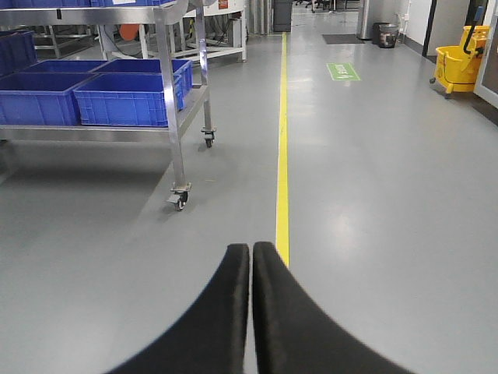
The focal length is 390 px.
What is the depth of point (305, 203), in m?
1.847
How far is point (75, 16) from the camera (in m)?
1.483
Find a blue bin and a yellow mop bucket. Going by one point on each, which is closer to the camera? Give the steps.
Blue bin: pixel (128, 97), depth ~ 169.8 cm
Yellow mop bucket: pixel (459, 66), depth ~ 302.8 cm
Comparison: 169.8 < 302.8
Closer to the camera: blue bin
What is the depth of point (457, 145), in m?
2.402
